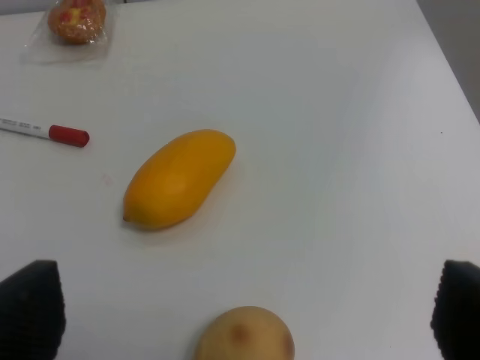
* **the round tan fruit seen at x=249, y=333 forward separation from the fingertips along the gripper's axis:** 0.150 m
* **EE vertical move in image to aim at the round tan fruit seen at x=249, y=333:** Down
